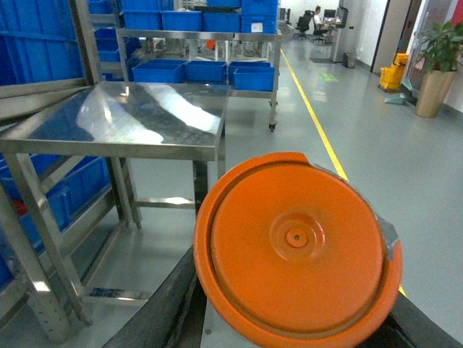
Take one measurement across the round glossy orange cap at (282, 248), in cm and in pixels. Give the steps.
Real span ≈ 4.7 cm
Opposite edges: (213, 185), (374, 332)
Apparent span = √((374 - 213)² + (332 - 185)²) = 218 px
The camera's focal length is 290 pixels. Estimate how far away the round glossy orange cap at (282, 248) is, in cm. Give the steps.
Depth = focal length · real span / apparent span = 290 · 4.7 / 218 = 6.3 cm
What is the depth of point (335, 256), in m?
0.066
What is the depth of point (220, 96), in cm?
103.9
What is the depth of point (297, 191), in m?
0.068
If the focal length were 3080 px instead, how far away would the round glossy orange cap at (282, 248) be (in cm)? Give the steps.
Depth = focal length · real span / apparent span = 3080 · 4.7 / 218 = 66.4 cm
